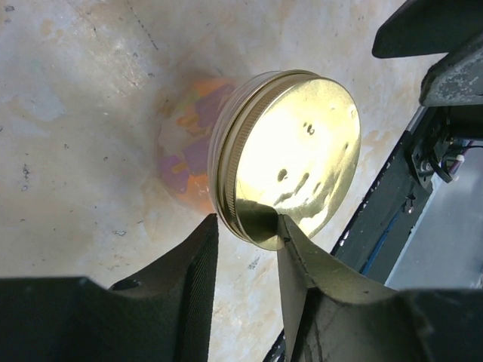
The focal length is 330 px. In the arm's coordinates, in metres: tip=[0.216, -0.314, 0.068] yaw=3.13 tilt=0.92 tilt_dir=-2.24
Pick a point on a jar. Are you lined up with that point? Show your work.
Jar: at (259, 137)
Where the gripper would land if it went straight down: (247, 223)
Gap right in the picture: about -0.006 m (measured in the arm's xy plane; from this camera angle, the point appears right of the landing spot)
Gap up in the picture: about 0.039 m
Picture right, in the arm's axes = (cos(yaw), sin(yaw)) = (cos(3.13), sin(3.13)) = (-1.000, 0.012)
Picture up, in the arm's axes = (-sin(yaw), cos(yaw)) = (-0.012, -1.000)
Move = gap right * picture right + gap up * picture up = -0.006 * (-1.000, 0.012) + 0.039 * (-0.012, -1.000) = (0.006, -0.039) m
Target = tip + move = (0.216, -0.314) + (0.006, -0.039) = (0.222, -0.353) m
Distance to move = sqrt(0.006^2 + (-0.039)^2) = 0.039 m
Lined up (within 0.02 m)? 0.039 >= 0.02, so no
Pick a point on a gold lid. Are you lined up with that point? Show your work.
Gold lid: at (287, 165)
Where the gripper would land if it went straight down: (247, 223)
Gap right in the picture: about 0.011 m
Gap up in the picture: about 0.027 m
Picture right, in the arm's axes = (cos(yaw), sin(yaw)) = (cos(3.13), sin(3.13)) = (-1.000, 0.012)
Picture up, in the arm's axes = (-sin(yaw), cos(yaw)) = (-0.012, -1.000)
Move = gap right * picture right + gap up * picture up = 0.011 * (-1.000, 0.012) + 0.027 * (-0.012, -1.000) = (-0.011, -0.027) m
Target = tip + move = (0.216, -0.314) + (-0.011, -0.027) = (0.205, -0.341) m
Distance to move = sqrt((-0.011)^2 + (-0.027)^2) = 0.029 m
Lined up (within 0.02 m)? 0.029 >= 0.02, so no
